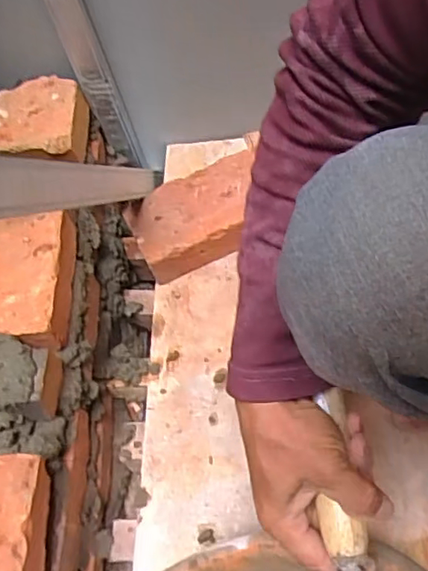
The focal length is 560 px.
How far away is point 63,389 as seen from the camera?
53.6 cm

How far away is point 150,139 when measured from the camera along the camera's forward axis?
2.596 feet

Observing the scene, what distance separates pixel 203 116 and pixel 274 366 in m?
0.509

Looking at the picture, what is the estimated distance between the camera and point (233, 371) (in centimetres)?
36.2

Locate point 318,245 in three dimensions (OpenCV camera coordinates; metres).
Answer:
(0.043, -0.016, 0.219)

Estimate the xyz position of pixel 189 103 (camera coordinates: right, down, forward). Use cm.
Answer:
(-2.8, -24.2, 75.2)

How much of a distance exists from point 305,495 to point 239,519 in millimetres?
197

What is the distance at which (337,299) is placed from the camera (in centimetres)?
20.3

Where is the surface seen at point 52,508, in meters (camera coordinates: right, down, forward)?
(-0.131, 0.188, 0.489)

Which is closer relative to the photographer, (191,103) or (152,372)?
(152,372)

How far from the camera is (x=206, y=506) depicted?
0.541m

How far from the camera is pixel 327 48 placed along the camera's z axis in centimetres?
29.7

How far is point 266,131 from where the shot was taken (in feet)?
1.124

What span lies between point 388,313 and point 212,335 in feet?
1.460

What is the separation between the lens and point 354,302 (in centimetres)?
19.6

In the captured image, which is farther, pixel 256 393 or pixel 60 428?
pixel 60 428

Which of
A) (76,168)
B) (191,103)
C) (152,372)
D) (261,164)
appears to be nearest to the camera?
(261,164)

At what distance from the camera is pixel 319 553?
1.163 feet

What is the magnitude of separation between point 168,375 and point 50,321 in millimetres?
148

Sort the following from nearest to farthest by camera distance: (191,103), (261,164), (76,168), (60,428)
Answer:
(261,164), (76,168), (60,428), (191,103)

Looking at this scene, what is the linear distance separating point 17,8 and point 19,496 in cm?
47.5

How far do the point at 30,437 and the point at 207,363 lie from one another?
7.67 inches

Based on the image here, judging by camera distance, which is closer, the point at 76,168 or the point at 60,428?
the point at 76,168
